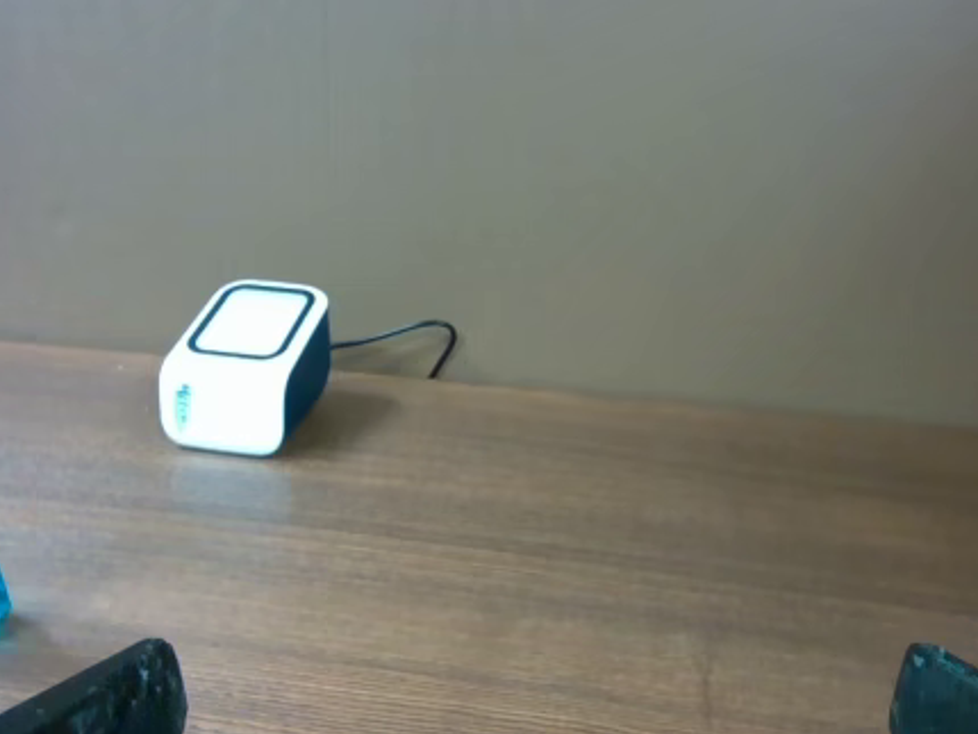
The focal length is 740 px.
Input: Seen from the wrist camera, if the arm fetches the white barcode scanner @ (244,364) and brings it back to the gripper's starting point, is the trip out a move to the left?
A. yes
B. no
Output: A. yes
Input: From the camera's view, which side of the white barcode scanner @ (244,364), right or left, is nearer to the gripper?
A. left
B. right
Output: B. right
